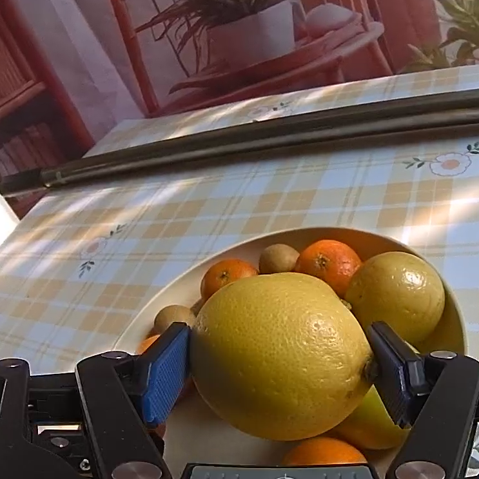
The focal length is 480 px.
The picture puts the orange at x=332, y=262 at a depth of 251 mm.
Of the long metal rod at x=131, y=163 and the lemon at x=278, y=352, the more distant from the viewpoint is the long metal rod.
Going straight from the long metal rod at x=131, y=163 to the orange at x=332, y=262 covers 335 mm.
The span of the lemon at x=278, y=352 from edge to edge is 46 mm.
